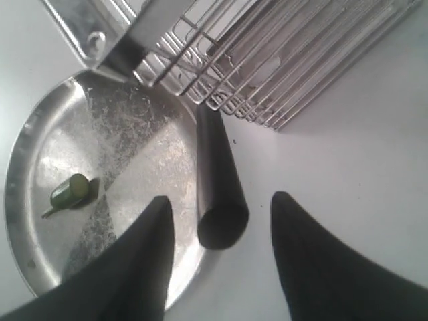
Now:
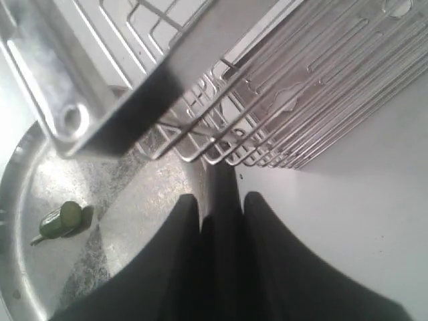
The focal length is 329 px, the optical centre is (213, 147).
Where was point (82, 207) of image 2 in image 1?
[89, 179]
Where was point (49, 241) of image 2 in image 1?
[59, 212]
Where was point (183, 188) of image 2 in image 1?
[182, 155]
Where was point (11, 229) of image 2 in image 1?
[22, 204]
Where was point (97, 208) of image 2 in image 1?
[103, 179]
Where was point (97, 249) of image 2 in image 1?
[105, 216]
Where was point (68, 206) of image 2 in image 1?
[76, 178]
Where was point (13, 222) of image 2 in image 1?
[23, 198]
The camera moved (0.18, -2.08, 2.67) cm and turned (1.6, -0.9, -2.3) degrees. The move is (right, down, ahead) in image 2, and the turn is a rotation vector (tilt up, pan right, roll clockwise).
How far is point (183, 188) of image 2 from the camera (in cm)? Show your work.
Match in image 1: (182, 155)
Lens distortion: small
Without the rotation = (182, 155) rotated by (-1.6, 0.9, 2.3) degrees = (187, 163)
Parallax in y = 163 - 188 = -25 px
Pixels from centre = 163 - 147 = 16 px
Depth = (focal length * move down - pixels from centre * move ahead) / parallax = (329 * (-2.08) - 16 * 2.67) / (-25) = (-684.32 - 42.72) / (-25) = -727.04 / (-25) = 29.1 cm
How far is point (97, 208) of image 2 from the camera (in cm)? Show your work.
Match in image 1: (103, 179)
Lens distortion: small
Without the rotation = (103, 179) rotated by (-1.6, 0.9, 2.3) degrees = (107, 184)
Parallax in y = 184 - 208 = -24 px
Pixels from centre = 184 - 147 = 37 px
Depth = (focal length * move down - pixels from centre * move ahead) / parallax = (329 * (-2.08) - 37 * 2.67) / (-24) = (-684.32 - 98.79) / (-24) = -783.11 / (-24) = 32.6 cm
